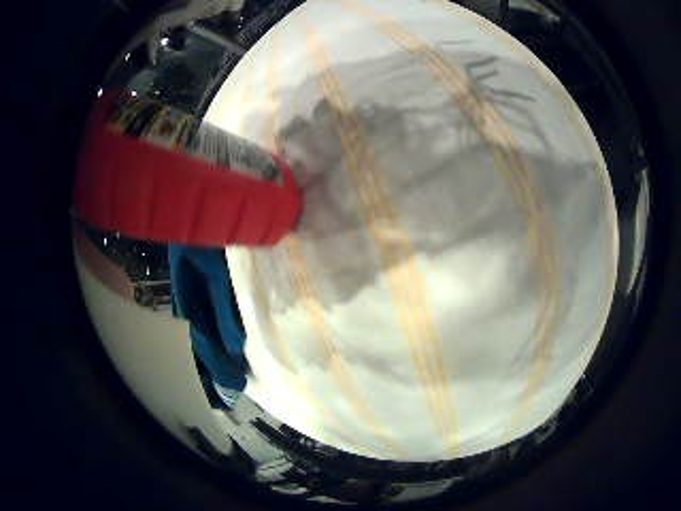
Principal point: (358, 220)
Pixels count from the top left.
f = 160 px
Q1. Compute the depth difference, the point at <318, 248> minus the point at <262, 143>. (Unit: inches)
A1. About -1.4 inches

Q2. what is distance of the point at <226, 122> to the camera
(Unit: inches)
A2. About 7.7 inches

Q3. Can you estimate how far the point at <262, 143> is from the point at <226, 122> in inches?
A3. About 6.9 inches

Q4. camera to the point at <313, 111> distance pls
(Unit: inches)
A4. About 4.1 inches

